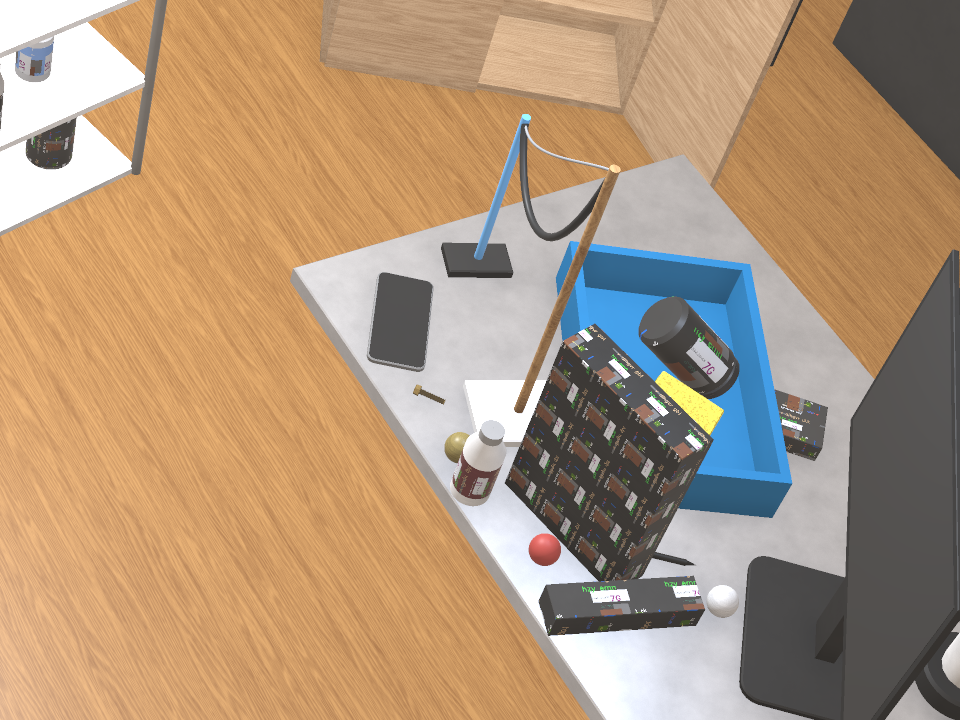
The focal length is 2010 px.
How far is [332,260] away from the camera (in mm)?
2708

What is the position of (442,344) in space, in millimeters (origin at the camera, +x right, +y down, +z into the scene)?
(-50, -20, 2656)

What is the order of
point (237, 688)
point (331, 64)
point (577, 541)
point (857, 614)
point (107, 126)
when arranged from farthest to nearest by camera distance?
point (331, 64) > point (107, 126) > point (237, 688) > point (577, 541) > point (857, 614)

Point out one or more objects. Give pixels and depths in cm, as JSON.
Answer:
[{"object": "box", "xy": [801, 425], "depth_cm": 267.4}, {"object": "monitor", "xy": [883, 543], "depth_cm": 227.1}]

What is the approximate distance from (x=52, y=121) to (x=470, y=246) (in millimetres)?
939

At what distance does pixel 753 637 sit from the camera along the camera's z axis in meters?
2.45

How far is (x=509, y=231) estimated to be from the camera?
2.83 m

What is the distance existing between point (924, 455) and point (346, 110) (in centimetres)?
190.8

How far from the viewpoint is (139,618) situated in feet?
9.94

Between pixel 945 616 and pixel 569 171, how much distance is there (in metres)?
2.02

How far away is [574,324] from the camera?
8.727 ft

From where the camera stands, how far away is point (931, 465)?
2.18 metres

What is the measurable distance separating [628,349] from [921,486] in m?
0.62

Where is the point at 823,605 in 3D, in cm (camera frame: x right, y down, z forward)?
(42.9, 30.7, 251.1)

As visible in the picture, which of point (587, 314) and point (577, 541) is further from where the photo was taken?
point (587, 314)

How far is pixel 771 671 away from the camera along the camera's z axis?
2.43 meters

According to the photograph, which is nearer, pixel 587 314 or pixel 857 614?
pixel 857 614

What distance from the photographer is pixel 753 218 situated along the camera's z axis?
3.94 meters
